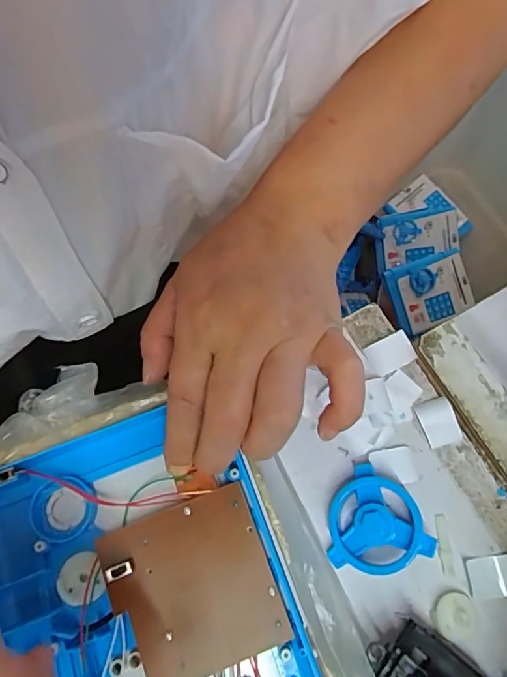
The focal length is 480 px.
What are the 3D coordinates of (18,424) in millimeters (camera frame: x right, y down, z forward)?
(-126, 46, 259)

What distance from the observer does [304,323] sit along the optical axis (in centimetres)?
22.3

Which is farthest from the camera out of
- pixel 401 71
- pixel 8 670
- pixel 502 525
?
pixel 502 525

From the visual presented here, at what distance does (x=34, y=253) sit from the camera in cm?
21.2

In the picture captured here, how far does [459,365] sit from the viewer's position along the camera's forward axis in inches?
11.33

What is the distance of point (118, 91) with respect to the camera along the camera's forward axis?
0.595 feet

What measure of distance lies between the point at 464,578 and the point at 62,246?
265mm

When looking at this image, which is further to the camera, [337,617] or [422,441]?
[422,441]

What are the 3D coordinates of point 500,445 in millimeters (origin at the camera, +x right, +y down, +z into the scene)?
(139, 60, 272)

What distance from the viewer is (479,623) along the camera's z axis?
25.3cm

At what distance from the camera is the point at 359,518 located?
0.256 metres

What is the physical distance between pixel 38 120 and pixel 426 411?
0.246 meters

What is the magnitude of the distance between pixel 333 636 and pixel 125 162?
233 millimetres

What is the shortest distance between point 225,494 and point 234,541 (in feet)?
0.073

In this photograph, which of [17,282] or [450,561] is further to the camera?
[450,561]

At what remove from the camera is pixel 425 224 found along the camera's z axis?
38.69 inches

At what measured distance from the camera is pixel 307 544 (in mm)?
241

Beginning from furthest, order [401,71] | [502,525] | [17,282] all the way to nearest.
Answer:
[502,525]
[401,71]
[17,282]

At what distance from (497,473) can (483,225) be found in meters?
0.975

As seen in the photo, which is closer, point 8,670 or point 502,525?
point 8,670

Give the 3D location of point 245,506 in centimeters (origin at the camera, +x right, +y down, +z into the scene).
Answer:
(-0.4, 8.2, 23.8)

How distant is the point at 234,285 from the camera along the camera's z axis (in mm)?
223

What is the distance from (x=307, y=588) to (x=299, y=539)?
22mm
